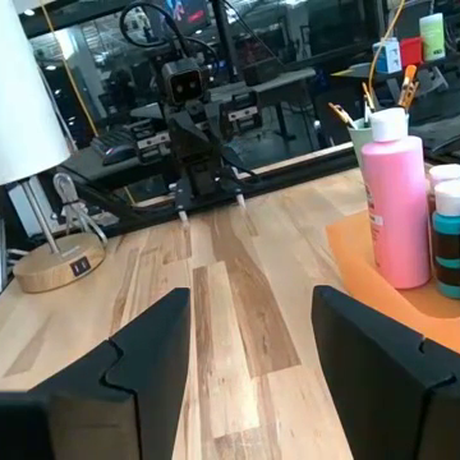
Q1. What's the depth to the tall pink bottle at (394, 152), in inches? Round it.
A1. The tall pink bottle at (394, 152) sits about 13 in away.

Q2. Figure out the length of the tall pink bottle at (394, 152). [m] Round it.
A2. My estimate is 0.17 m.

